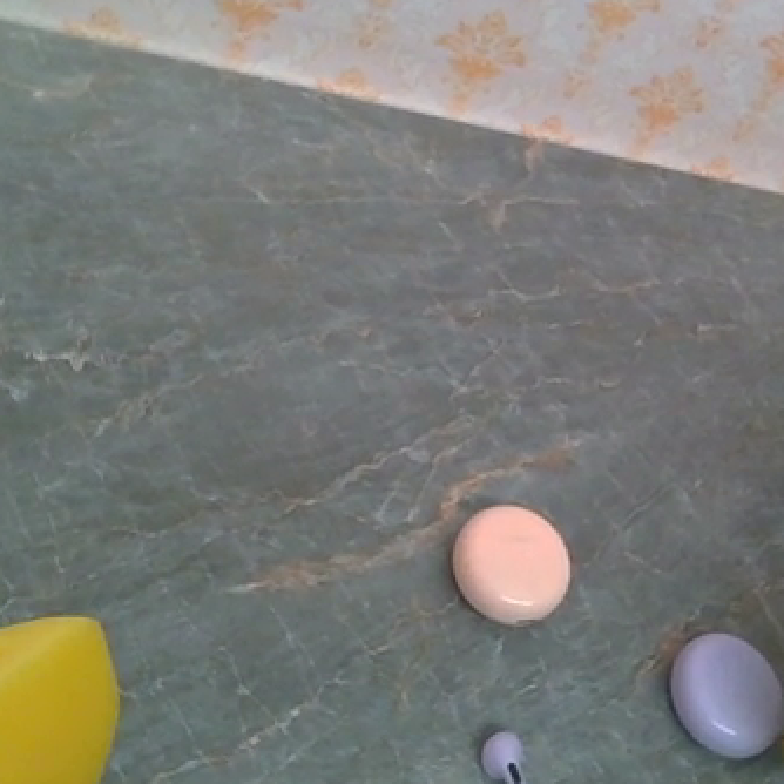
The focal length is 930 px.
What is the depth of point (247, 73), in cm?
55.6
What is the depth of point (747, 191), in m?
0.684
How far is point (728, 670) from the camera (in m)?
0.378
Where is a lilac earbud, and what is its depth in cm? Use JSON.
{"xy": [508, 775], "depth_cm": 32.2}
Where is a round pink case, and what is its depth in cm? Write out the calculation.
Position in the image: (512, 564)
Edge pixels: (467, 520), (555, 608)
Apparent size = √((555 − 467)² + (608 − 520)²) = 124 px
Real size ≈ 4.9 cm
Distance from the camera = focal length × real size / apparent size = 930 × 4.9 / 124 = 36.8 cm
